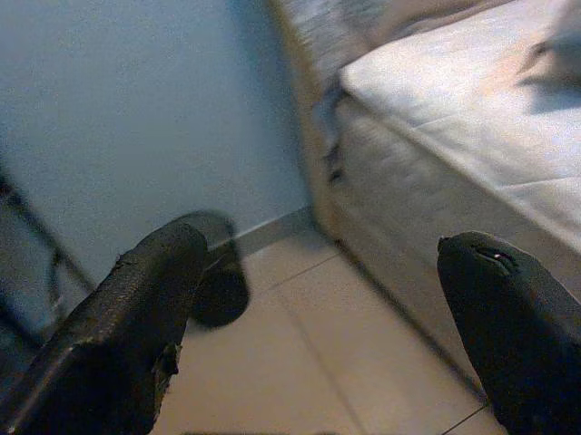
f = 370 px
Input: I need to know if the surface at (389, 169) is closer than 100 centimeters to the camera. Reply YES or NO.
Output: YES
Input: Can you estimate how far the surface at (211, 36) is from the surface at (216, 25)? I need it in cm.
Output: around 2.9 centimeters
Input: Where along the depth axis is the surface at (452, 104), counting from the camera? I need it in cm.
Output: around 63.1 centimeters
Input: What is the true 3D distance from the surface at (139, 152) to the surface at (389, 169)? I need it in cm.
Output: around 63.1 centimeters
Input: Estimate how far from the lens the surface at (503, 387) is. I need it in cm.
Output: around 7.4 centimeters
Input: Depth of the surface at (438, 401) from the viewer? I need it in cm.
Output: around 81.8 centimeters
